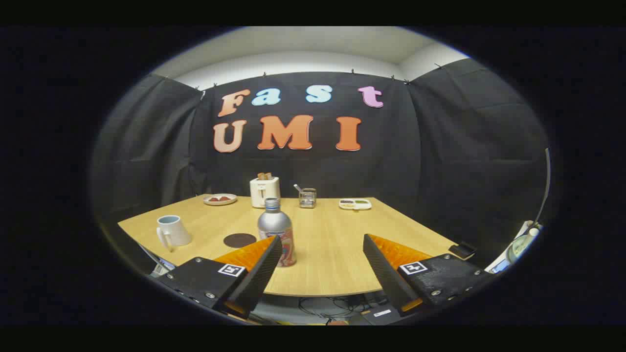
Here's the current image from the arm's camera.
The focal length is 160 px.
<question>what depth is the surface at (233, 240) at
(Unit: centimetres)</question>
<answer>around 39.6 centimetres</answer>
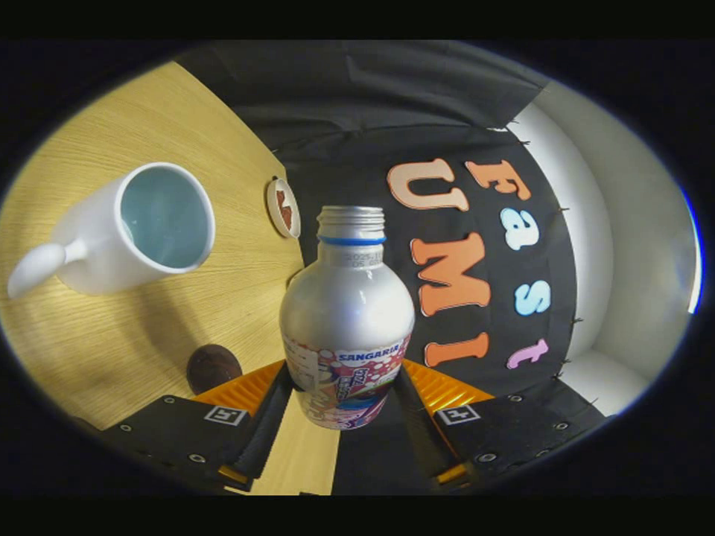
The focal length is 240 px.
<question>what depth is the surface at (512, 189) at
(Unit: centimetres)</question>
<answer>around 78.5 centimetres</answer>
